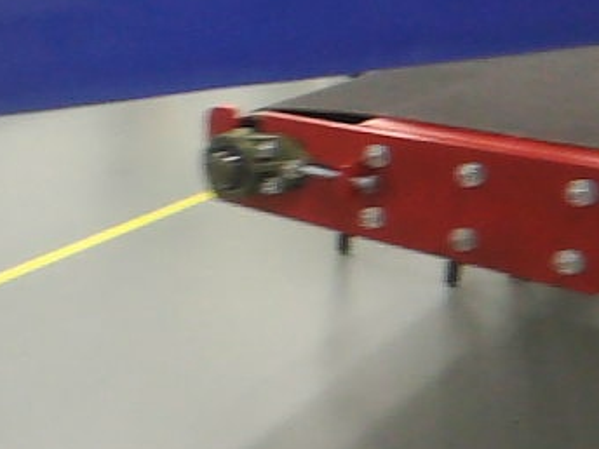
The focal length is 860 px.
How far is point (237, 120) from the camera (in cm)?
84.1
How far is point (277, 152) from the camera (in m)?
0.80
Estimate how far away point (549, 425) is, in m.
1.64
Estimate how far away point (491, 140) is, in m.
0.70
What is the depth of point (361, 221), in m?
0.77
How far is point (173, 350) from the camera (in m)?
1.92
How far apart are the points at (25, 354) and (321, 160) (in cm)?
131.1
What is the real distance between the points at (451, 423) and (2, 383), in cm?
92.0
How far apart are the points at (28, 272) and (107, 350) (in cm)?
53.4
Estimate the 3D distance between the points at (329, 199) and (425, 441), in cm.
93.9
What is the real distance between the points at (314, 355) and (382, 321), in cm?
20.9
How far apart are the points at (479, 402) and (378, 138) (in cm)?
113.7
